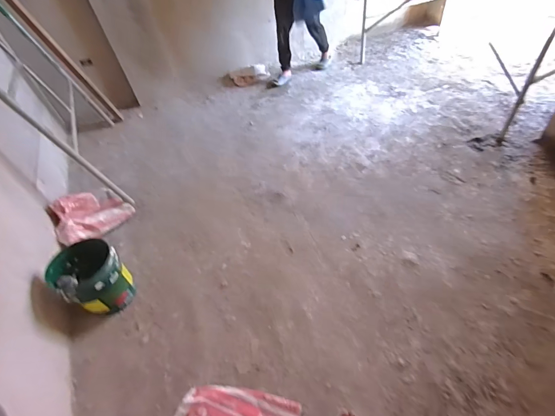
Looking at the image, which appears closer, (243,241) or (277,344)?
(277,344)

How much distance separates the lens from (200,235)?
1.976m

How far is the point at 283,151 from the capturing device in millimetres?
2537

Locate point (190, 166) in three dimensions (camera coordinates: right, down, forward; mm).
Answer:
(-630, -305, 2329)

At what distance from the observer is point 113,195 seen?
2207 mm

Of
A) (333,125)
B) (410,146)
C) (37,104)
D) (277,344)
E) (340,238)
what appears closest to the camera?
(277,344)

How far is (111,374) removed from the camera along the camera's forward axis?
1463 mm

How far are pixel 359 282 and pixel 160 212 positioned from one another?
4.405 ft

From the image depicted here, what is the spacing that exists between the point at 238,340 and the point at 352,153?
1601 millimetres

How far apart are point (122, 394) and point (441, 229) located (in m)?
1.890

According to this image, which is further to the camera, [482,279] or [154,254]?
[154,254]

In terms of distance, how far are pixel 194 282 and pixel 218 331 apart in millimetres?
323

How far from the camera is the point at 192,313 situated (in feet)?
5.283

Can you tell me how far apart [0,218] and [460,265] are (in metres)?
2.359

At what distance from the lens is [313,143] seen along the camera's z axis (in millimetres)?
2576

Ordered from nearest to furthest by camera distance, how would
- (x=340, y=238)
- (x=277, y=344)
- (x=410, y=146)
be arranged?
(x=277, y=344), (x=340, y=238), (x=410, y=146)

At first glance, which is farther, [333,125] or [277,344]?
[333,125]

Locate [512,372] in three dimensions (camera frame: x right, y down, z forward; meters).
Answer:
(1.034, 0.723, 1.292)

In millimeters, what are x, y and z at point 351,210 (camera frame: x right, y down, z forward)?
(481, 12, 1985)

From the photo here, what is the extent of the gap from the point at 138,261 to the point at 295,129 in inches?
64.89

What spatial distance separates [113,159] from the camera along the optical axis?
242.5cm

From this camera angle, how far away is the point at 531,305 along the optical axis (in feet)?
5.019

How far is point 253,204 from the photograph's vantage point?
7.055ft
